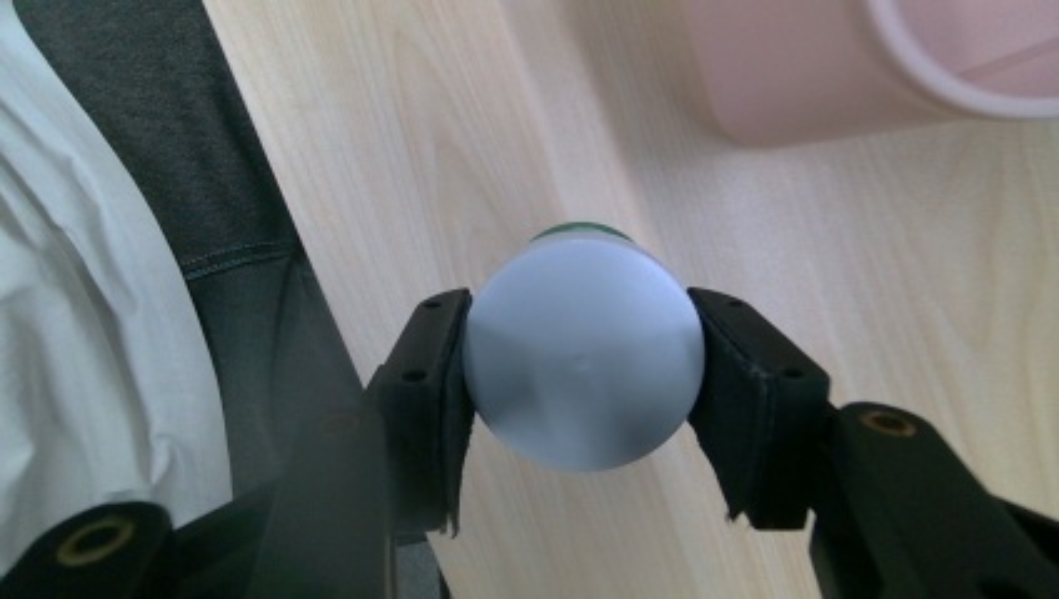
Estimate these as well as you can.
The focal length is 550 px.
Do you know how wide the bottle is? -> 38 millimeters
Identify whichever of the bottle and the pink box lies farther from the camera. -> The pink box
